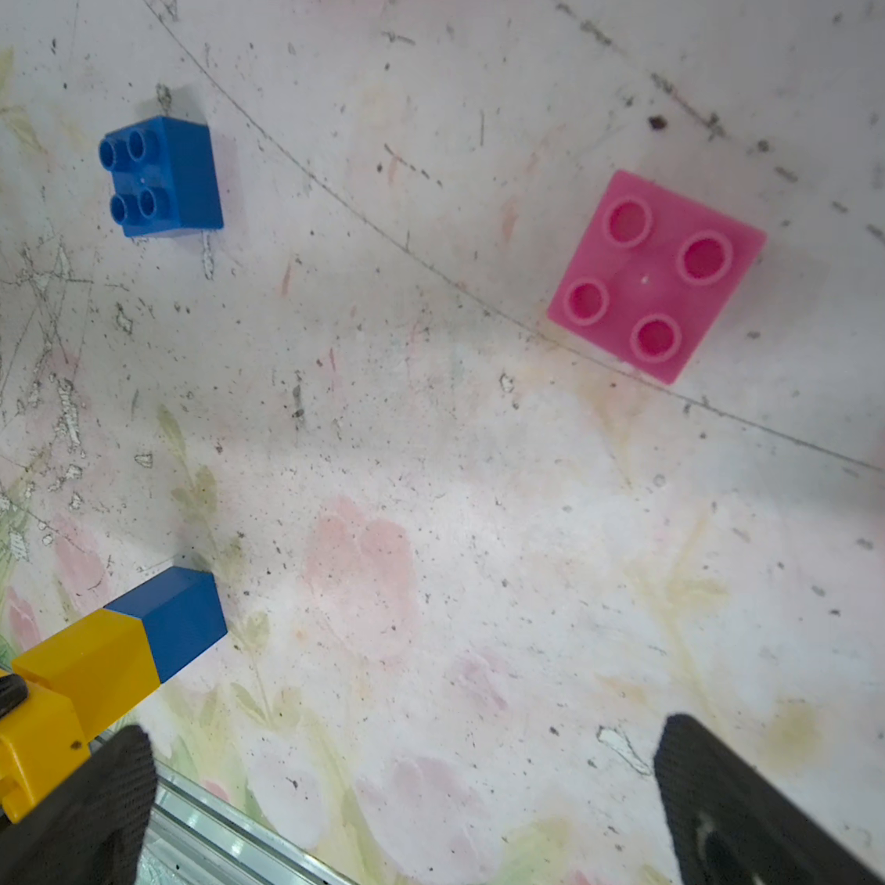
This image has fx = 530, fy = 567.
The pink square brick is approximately thirty-one millimetres in width.
